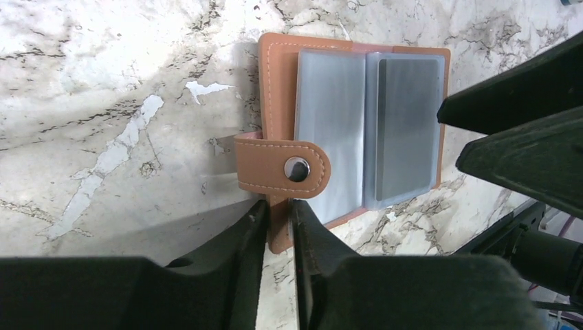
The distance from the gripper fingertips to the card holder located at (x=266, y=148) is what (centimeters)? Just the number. 4
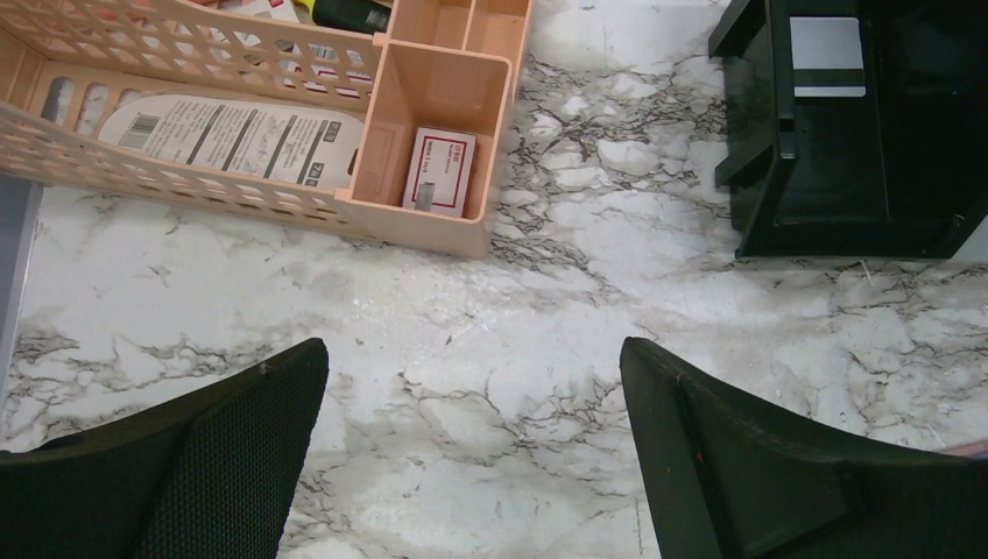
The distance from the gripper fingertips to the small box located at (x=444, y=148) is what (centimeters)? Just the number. 19
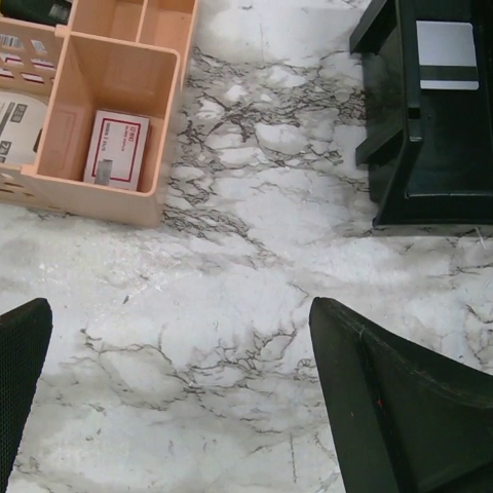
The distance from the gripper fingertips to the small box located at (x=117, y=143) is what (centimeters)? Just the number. 19
